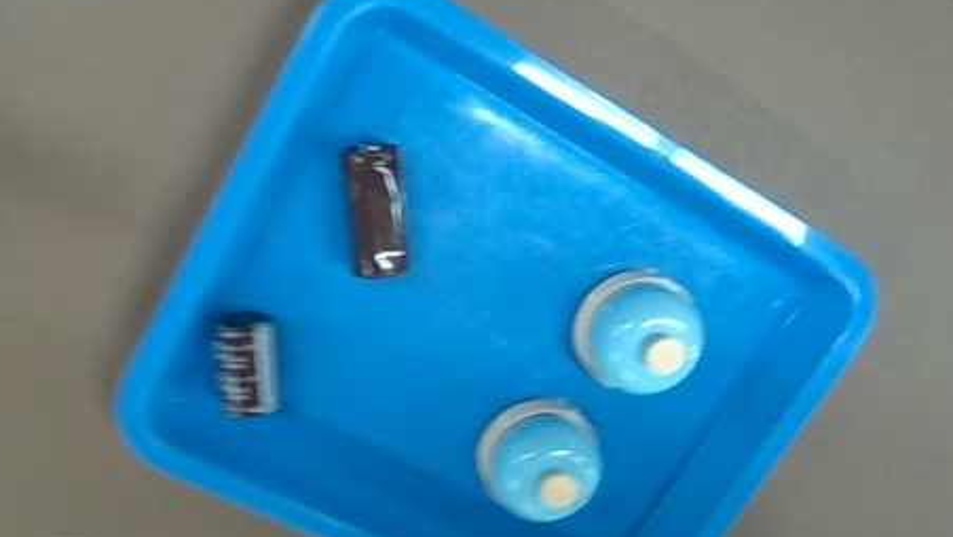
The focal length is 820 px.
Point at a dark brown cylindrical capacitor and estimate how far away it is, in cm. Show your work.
Position in the image: (375, 161)
Edges: (370, 144), (383, 278)
Size in pixels = √((383 - 370)² + (278 - 144)²) = 135 px
Real size ≈ 6.4 cm
Depth = focal length · real size / size in pixels = 820 · 6.4 / 135 = 38.9 cm
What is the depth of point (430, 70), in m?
0.395
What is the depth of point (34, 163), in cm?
38.8
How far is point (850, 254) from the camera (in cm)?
41.9
